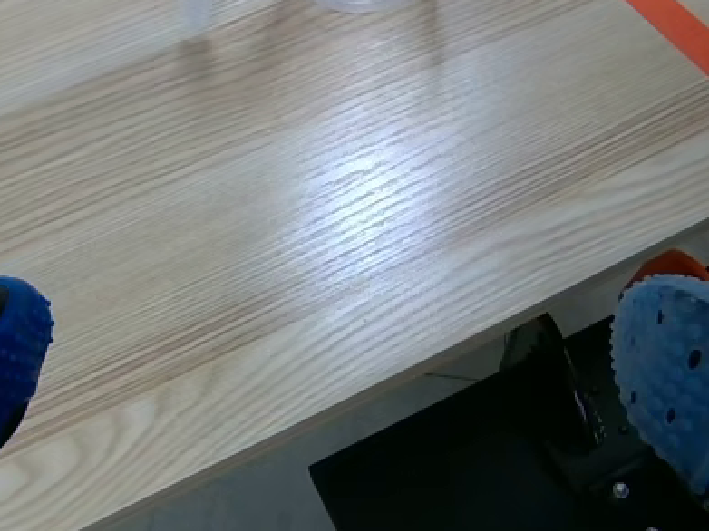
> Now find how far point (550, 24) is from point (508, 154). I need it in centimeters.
8.2cm
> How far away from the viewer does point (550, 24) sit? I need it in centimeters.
35.2cm
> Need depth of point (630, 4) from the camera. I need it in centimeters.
35.9cm
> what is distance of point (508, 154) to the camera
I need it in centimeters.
31.5cm
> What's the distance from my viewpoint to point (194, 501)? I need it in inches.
37.4in
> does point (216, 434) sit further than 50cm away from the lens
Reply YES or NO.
NO
